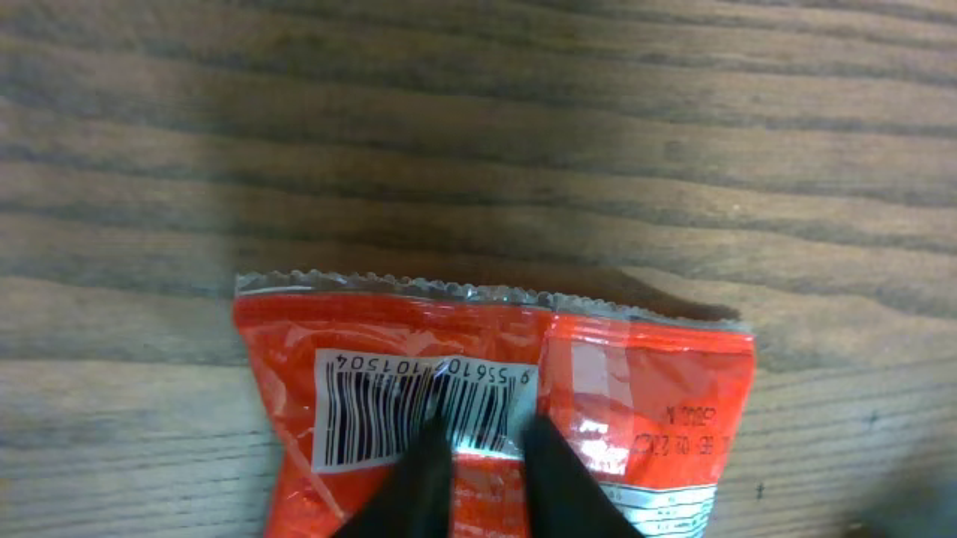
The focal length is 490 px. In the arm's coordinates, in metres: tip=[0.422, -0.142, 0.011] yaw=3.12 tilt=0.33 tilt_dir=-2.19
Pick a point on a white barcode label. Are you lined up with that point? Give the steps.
White barcode label: pixel (383, 393)
Where the gripper would land: (477, 441)
Gap right in the picture: about -0.017 m
Gap up in the picture: about 0.011 m
Picture right, in the arm's axes = (cos(yaw), sin(yaw)) = (cos(3.12), sin(3.12)) = (-1.000, 0.022)
Picture up, in the arm's axes = (-sin(yaw), cos(yaw)) = (-0.022, -1.000)
Move = gap right * picture right + gap up * picture up = -0.017 * (-1.000, 0.022) + 0.011 * (-0.022, -1.000) = (0.017, -0.011) m
Goal = tip + move = (0.422, -0.142) + (0.017, -0.011) = (0.439, -0.153) m
Distance to move = sqrt(0.017^2 + (-0.011)^2) = 0.02025 m
Lined up (within 0.02 m)? 0.02025 >= 0.02, so no
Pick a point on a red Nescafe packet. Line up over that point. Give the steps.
Red Nescafe packet: pixel (383, 350)
Where the gripper would land: (477, 441)
Gap right in the picture: about -0.017 m
Gap up in the picture: about 0.019 m
Picture right, in the arm's axes = (cos(yaw), sin(yaw)) = (cos(3.12), sin(3.12)) = (-1.000, 0.022)
Picture up, in the arm's axes = (-sin(yaw), cos(yaw)) = (-0.022, -1.000)
Move = gap right * picture right + gap up * picture up = -0.017 * (-1.000, 0.022) + 0.019 * (-0.022, -1.000) = (0.017, -0.019) m
Goal = tip + move = (0.422, -0.142) + (0.017, -0.019) = (0.439, -0.161) m
Distance to move = sqrt(0.017^2 + (-0.019)^2) = 0.025 m
Lined up before the move (within 0.02 m)? 0.025 >= 0.02, so no
